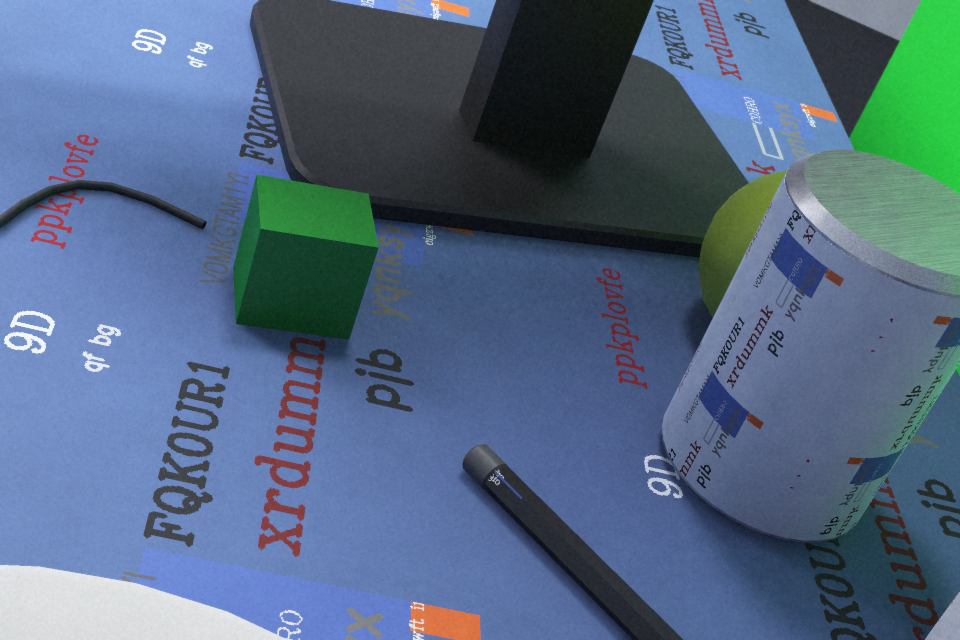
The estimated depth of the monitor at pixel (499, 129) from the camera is fifty-nine centimetres.
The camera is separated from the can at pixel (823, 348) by forty-two centimetres.
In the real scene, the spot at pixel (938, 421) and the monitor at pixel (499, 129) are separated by twenty-one centimetres, point to point.
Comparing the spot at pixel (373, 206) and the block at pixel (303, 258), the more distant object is the spot at pixel (373, 206).
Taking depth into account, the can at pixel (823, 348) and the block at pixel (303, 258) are sixteen centimetres apart.
